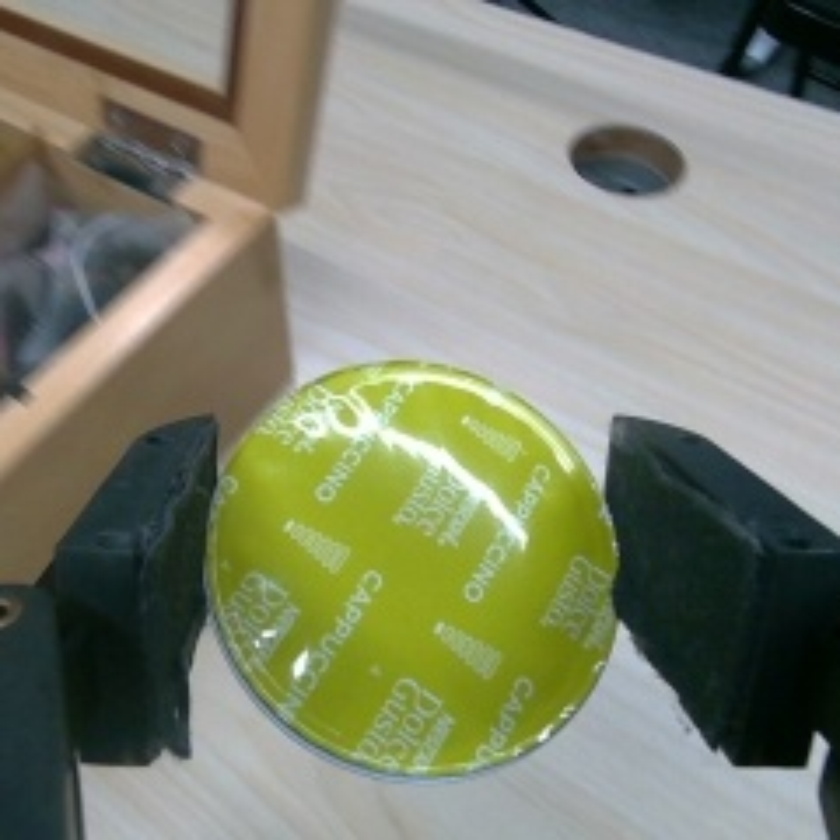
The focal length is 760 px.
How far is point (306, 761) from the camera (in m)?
0.196
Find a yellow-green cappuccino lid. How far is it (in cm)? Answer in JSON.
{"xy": [411, 537], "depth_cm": 8.3}
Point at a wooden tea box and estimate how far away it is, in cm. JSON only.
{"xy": [85, 131], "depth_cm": 22.4}
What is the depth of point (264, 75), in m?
0.189
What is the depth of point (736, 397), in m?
0.258
